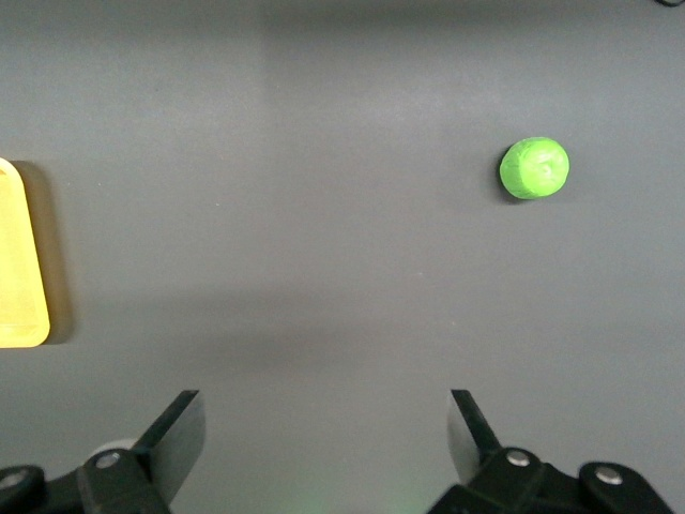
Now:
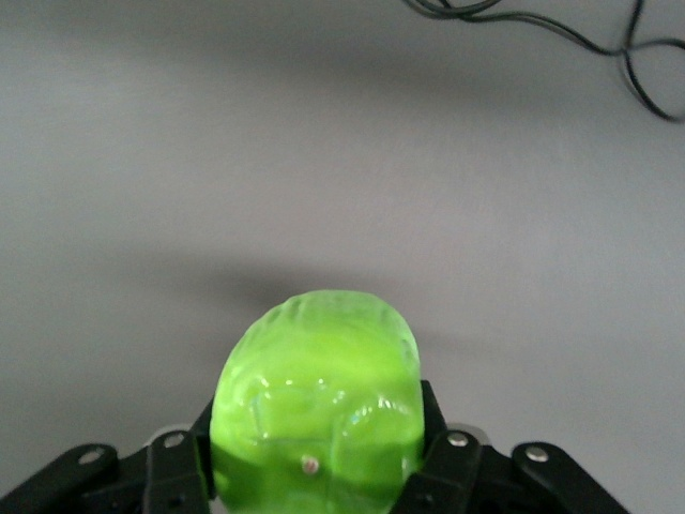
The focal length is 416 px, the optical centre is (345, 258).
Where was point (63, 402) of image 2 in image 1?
[303, 275]
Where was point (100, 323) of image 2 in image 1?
[321, 217]
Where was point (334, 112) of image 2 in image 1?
[454, 47]
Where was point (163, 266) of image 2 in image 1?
[358, 169]
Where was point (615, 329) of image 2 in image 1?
[650, 148]
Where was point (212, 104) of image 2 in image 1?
[375, 57]
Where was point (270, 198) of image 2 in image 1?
[421, 110]
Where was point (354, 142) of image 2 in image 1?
[470, 63]
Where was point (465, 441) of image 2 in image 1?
on the gripper
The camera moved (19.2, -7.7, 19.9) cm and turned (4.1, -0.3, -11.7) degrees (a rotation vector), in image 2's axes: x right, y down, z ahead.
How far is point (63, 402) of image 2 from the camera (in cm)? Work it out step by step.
Same point in image 1: (303, 275)
Lens distortion: small
With the camera's turn undone = (303, 275) rotated by (-4.1, 0.3, 11.7) degrees = (299, 296)
Shift in x = 299 - 63 = 236 px
Pixels from centre = 299 - 345 = -46 px
Depth = (focal length · move right - pixels from centre · move ahead) / shift = (416 · 19.2 - (-46) · 19.9) / 236 = (7987.2 - (-915.4)) / 236 = 8902.6 / 236 = 37.7 cm
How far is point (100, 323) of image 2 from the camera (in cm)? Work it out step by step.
Same point in image 1: (321, 217)
Lens distortion: small
With the camera's turn undone = (321, 217) rotated by (-4.1, 0.3, 11.7) degrees = (329, 243)
Shift in x = 329 - 100 = 229 px
Pixels from centre = 329 - 345 = -16 px
Depth = (focal length · move right - pixels from centre · move ahead) / shift = (416 · 19.2 - (-16) · 19.9) / 229 = (7987.2 - (-318.4)) / 229 = 8305.6 / 229 = 36.3 cm
